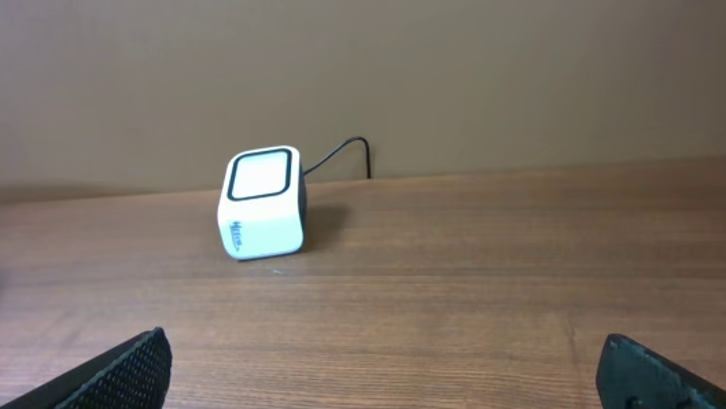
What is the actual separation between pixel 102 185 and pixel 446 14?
613 mm

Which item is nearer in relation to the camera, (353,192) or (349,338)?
(349,338)

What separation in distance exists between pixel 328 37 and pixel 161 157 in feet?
1.096

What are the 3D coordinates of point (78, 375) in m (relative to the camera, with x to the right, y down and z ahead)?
(-0.045, 0.027, 0.074)

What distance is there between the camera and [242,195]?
49.5 centimetres

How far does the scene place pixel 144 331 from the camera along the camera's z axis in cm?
42.0

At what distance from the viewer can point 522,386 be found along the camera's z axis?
0.975ft

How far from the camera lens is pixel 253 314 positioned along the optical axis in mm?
413

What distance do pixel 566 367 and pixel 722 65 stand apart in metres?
0.426

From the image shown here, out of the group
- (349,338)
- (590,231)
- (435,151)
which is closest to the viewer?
(349,338)

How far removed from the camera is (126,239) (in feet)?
1.970

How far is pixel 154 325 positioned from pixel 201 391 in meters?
0.112

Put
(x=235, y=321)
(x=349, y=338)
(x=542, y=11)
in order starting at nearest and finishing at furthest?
(x=349, y=338) → (x=235, y=321) → (x=542, y=11)

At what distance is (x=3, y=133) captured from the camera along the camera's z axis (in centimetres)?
73.8

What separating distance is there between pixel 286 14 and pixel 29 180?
55.9 centimetres

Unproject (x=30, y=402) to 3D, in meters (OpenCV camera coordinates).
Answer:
(-0.047, 0.028, 0.066)

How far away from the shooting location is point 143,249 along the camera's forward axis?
1.863 ft

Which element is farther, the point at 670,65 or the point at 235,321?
the point at 670,65

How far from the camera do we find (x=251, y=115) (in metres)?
0.635

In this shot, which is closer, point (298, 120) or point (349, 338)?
point (349, 338)

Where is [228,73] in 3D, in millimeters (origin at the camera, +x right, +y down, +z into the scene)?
(-182, -179, 610)

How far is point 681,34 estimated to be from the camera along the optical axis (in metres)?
0.476

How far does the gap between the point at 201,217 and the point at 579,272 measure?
48.0 centimetres
